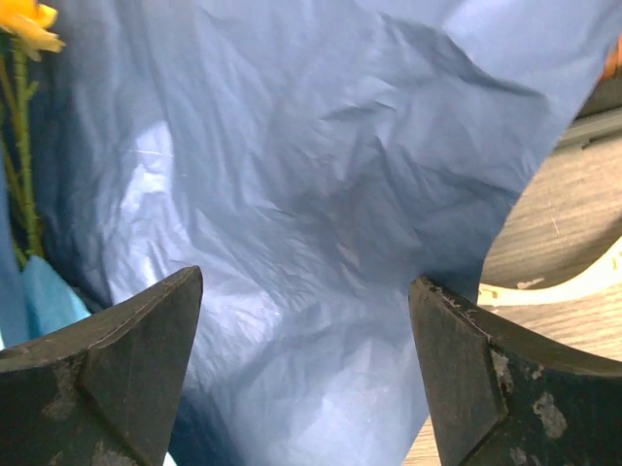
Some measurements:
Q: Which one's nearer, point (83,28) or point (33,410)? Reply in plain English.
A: Point (33,410) is in front.
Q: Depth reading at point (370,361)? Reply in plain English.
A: That's 19.8 centimetres.
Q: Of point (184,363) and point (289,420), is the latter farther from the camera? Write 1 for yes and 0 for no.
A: 1
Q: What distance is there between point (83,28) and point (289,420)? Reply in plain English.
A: About 30.5 centimetres, straight-line.
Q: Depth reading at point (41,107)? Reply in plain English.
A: Roughly 31.5 centimetres from the viewpoint.
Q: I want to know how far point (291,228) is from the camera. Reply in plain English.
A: Around 20.9 centimetres.
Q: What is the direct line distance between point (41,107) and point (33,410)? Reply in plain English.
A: Close to 32.5 centimetres.
